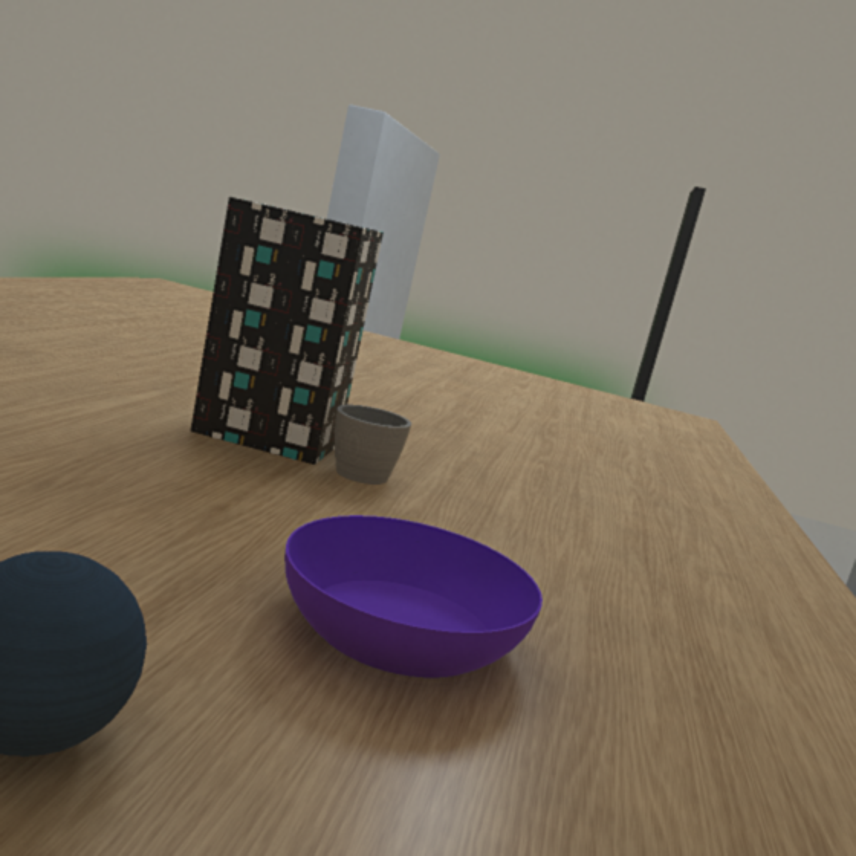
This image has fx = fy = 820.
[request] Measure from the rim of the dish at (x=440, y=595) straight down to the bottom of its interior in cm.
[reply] 3.2
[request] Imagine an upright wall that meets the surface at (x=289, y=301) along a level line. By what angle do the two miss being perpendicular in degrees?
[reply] 90
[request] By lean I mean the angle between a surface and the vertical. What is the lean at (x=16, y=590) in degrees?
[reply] 60
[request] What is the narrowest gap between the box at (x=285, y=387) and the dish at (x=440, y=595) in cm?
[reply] 19.4
